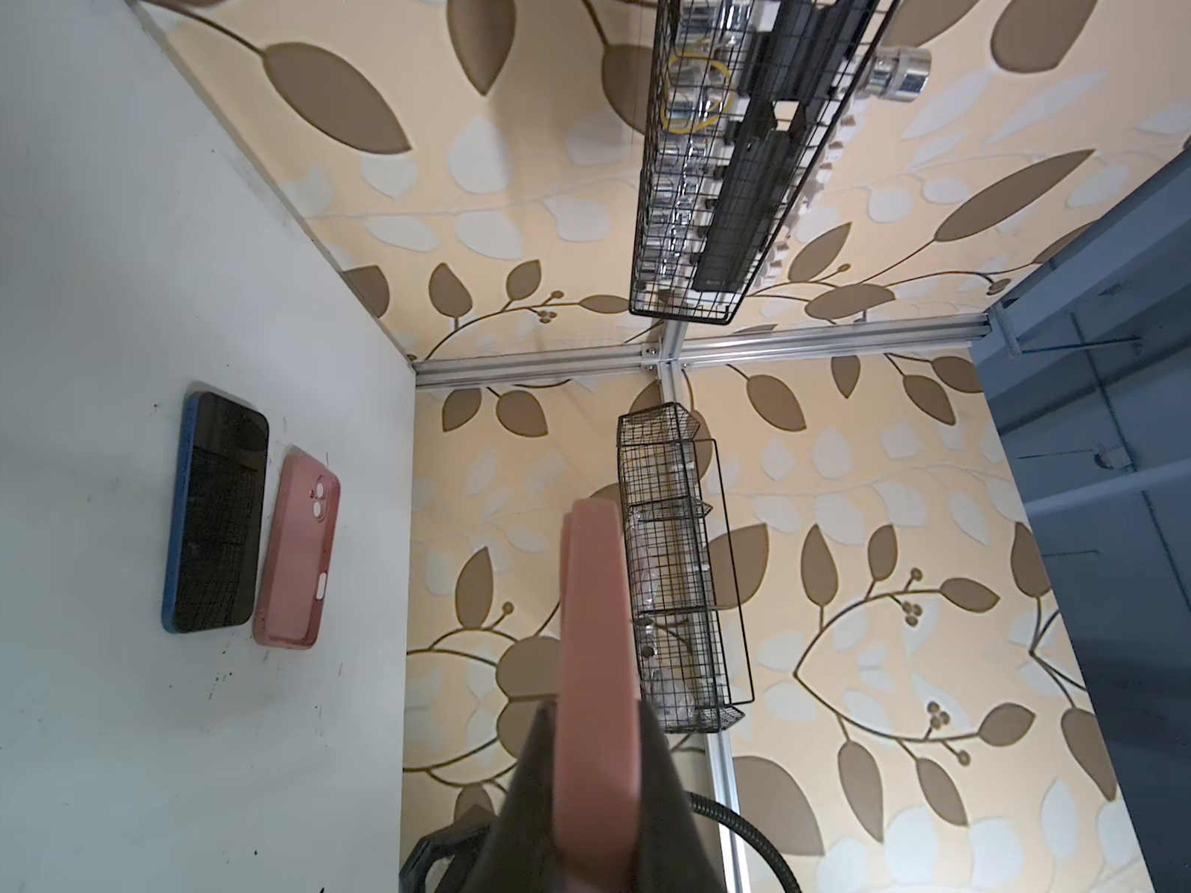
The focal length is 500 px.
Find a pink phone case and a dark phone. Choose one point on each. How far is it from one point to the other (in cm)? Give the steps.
Pink phone case: pixel (307, 504), depth ≈ 45.2 cm
Dark phone: pixel (213, 559), depth ≈ 33.4 cm
Difference across the image ≈ 2.3 cm
Depth difference = 45.2 − 33.4 = 11.8 cm
Distance = √(difference across the image² + depth difference²) = √(2.3² + 11.8²) = 12.0 cm
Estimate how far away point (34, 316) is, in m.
0.243
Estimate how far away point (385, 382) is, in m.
0.656
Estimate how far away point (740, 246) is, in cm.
35.9
